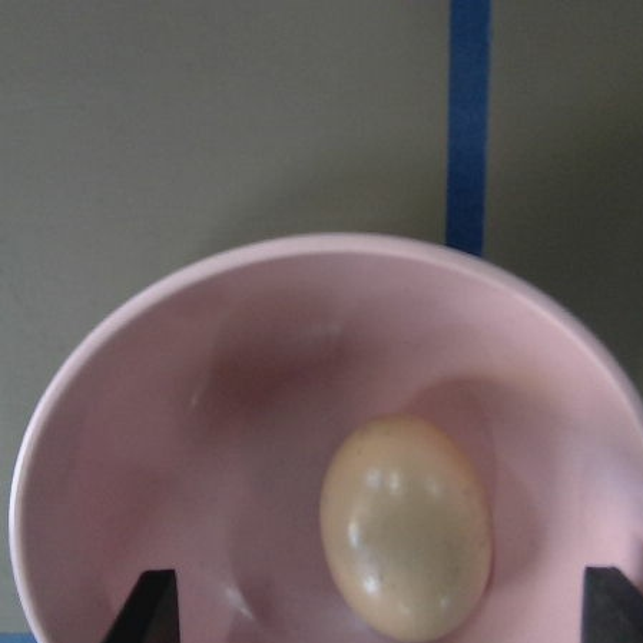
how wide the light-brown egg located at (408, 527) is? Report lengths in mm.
42 millimetres.
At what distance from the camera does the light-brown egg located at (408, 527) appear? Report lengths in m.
0.158 metres.
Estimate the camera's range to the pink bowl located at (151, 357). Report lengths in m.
0.142 metres.
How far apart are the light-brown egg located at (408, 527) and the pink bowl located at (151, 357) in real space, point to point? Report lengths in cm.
7.2 centimetres.
